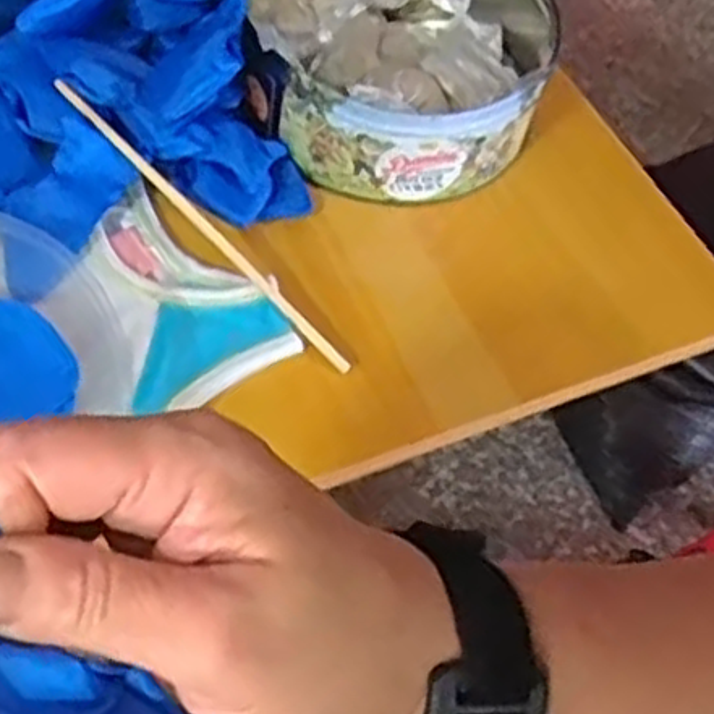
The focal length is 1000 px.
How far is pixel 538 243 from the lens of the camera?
57.9cm

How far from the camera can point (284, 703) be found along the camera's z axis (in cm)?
22.0

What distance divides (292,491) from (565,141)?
437 millimetres

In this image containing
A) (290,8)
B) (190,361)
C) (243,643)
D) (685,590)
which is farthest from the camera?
(290,8)

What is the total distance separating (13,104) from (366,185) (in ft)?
0.669

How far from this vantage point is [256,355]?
0.512 meters

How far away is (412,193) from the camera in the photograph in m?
0.579

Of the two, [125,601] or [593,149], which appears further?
[593,149]

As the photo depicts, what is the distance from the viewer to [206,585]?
0.712 ft

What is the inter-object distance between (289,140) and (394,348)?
0.138 meters

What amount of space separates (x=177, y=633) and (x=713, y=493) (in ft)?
3.035

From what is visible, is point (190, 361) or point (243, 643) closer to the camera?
point (243, 643)

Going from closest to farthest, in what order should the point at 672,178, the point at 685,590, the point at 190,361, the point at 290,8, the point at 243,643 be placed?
1. the point at 243,643
2. the point at 685,590
3. the point at 190,361
4. the point at 290,8
5. the point at 672,178

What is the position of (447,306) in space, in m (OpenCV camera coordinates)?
(0.049, -0.028, 0.545)

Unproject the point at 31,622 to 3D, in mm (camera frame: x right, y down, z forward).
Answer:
(-71, 58, 218)

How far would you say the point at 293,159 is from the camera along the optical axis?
0.573m

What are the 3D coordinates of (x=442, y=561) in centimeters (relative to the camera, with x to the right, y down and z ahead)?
(2.2, 5.2, 26.4)

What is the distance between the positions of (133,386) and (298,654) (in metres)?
0.297

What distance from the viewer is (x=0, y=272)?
20.20 inches

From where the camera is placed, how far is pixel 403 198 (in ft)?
1.906

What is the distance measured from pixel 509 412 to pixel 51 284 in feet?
0.796

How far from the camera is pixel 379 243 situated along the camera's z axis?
568mm

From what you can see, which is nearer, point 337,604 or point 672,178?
point 337,604
